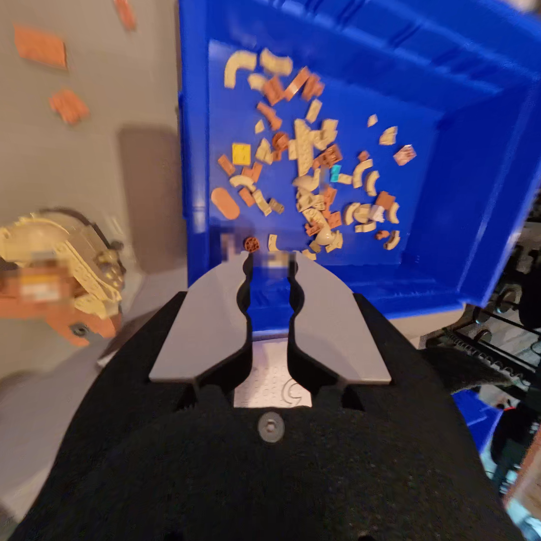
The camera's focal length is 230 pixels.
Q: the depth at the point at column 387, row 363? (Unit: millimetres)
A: 68
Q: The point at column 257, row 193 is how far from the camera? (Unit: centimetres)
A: 20.9
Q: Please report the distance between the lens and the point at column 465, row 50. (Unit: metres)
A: 0.170
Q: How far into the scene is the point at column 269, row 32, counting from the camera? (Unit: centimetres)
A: 16.3
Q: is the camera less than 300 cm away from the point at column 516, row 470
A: yep
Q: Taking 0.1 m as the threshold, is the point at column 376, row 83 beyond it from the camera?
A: yep
